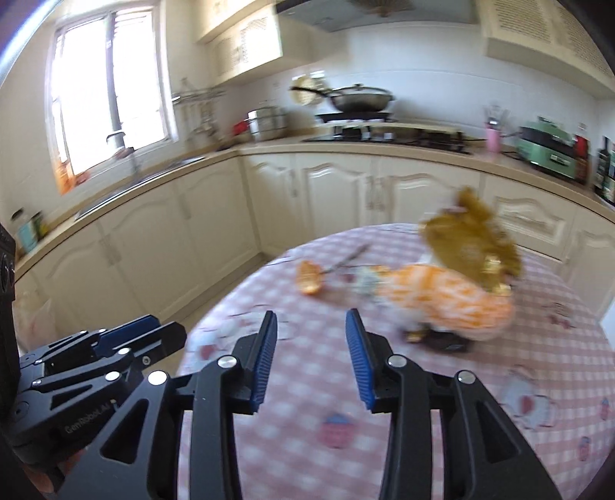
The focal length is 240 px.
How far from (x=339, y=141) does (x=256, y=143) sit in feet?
2.209

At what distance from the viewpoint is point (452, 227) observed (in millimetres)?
225

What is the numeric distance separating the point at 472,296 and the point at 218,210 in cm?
127.8

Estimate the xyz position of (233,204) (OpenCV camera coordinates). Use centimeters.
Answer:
(-44.1, -30.5, 129.2)

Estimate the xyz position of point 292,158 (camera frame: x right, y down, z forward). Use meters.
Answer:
(-0.080, -0.456, 1.018)

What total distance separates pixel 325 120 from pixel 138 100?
140.2 centimetres

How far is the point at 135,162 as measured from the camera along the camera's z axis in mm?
1071

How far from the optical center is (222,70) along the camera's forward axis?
49.17 inches

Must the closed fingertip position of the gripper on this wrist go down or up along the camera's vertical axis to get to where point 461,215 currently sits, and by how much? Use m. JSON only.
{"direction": "up", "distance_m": 0.083}

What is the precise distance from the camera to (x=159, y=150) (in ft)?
4.174

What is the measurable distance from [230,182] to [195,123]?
72.8 centimetres

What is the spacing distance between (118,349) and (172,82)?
6.162ft

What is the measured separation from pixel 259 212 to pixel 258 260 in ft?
1.170

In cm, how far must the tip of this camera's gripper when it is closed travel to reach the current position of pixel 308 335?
11.2

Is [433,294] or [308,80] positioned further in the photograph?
[308,80]

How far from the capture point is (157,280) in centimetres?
102.7

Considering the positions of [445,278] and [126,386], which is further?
[445,278]

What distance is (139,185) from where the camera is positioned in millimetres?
861

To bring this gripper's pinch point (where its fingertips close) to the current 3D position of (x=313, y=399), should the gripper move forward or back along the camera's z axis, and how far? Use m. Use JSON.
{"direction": "forward", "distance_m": 0.044}

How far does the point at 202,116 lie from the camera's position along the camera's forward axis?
56.19 inches

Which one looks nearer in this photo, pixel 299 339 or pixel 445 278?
pixel 445 278

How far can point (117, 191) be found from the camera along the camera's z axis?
0.985 meters

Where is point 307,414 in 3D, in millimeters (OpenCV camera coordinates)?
(-2, 127, 161)

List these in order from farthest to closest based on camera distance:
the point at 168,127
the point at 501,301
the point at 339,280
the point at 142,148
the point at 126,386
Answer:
the point at 168,127, the point at 142,148, the point at 339,280, the point at 501,301, the point at 126,386

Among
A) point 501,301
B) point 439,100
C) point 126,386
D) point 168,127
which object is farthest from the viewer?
point 168,127

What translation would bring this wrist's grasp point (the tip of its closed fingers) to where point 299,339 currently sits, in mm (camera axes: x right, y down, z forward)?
(-11, 46, 101)

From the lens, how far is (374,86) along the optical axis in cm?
107.3
